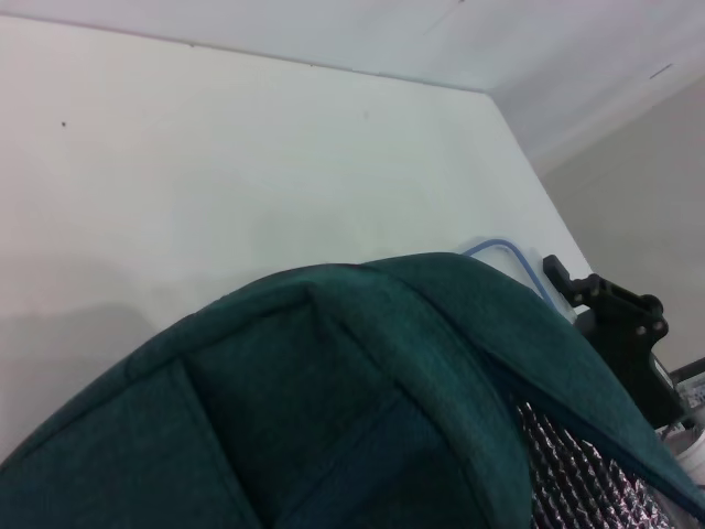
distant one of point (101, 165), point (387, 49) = Point (387, 49).
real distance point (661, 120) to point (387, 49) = 102.6 cm.
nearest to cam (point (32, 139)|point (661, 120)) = Point (32, 139).
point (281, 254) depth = 43.4 cm.
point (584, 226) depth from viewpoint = 156.4 cm.
